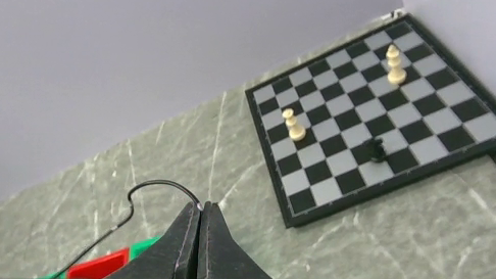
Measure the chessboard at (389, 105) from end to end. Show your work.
Actual span ≈ 31.7 cm
Opposite edges: (263, 154), (471, 75)
Span in pixels = √((471 − 263)² + (154 − 75)²) = 222 px
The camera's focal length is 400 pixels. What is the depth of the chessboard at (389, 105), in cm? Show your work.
Distance = focal length × actual span / span in pixels = 400 × 31.7 / 222 = 57.1 cm
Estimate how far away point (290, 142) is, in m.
0.641
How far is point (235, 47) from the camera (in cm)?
76.3
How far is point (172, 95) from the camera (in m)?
0.830
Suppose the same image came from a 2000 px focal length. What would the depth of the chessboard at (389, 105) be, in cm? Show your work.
Distance = focal length × actual span / span in pixels = 2000 × 31.7 / 222 = 285.6 cm
